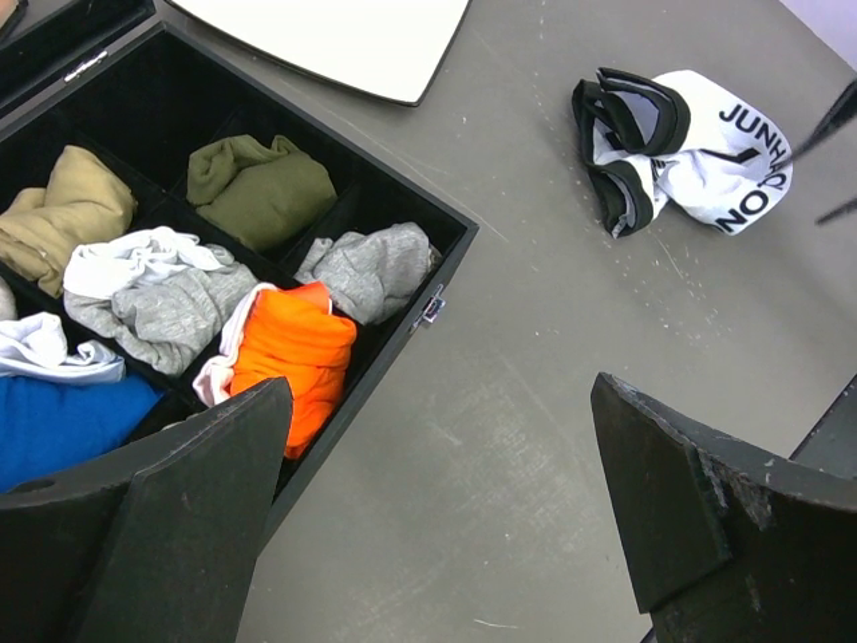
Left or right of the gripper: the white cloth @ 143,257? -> Left.
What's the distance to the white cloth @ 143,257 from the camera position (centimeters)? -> 28.4 cm.
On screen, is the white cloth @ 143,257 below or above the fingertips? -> Above.
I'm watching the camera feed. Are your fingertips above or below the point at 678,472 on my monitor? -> Above.
